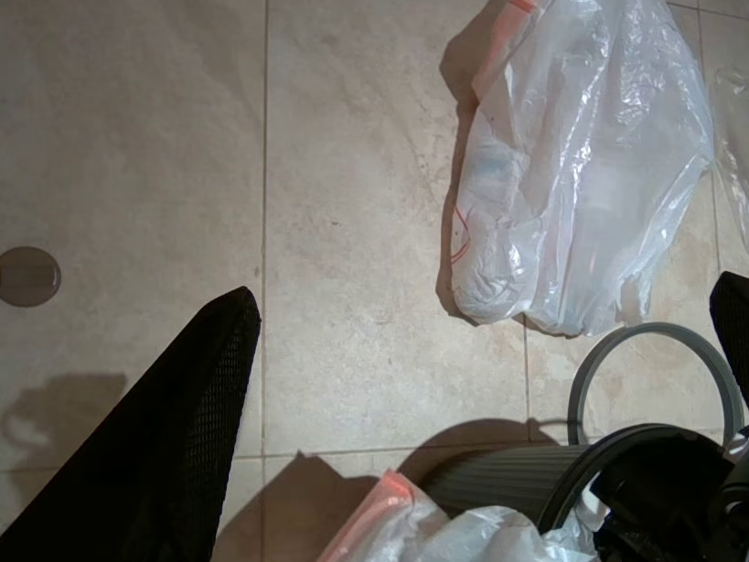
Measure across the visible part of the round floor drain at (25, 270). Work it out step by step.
True size ≈ 5.7 cm
Opposite edges: (25, 247), (25, 306)
Size in the image = 306 − 247 = 59 px
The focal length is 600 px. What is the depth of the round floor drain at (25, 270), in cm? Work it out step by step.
Distance = focal length × true size ÷ size in the image = 600 × 5.7 ÷ 59 = 58.0 cm
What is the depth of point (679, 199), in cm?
64.6
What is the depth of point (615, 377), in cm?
75.2
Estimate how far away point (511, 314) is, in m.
0.67
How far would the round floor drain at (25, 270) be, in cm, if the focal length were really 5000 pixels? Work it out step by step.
Distance = focal length × true size ÷ size in the image = 5000 × 5.7 ÷ 59 = 483.1 cm
